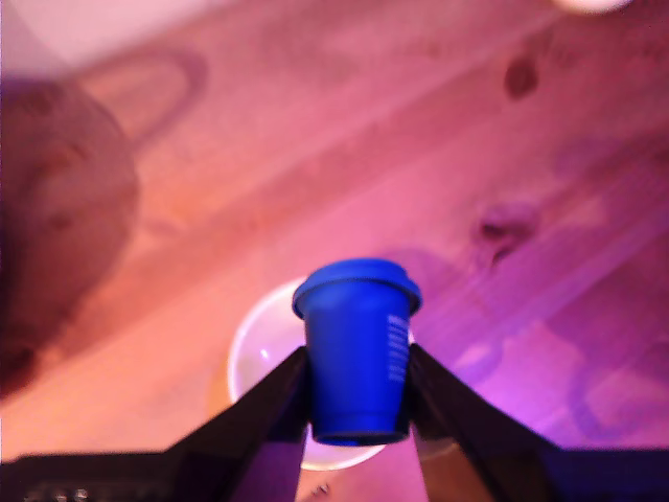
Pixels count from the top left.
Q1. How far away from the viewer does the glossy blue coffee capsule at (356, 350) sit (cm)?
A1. 10.8 cm.

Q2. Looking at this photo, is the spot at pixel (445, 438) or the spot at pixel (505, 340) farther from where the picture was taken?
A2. The spot at pixel (505, 340).

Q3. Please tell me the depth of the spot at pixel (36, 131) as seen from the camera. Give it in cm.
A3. 37.4 cm.

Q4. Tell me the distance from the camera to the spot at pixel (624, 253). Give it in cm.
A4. 31.1 cm.

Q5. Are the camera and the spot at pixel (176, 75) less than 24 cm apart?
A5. No.

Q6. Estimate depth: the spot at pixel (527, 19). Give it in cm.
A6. 40.9 cm.

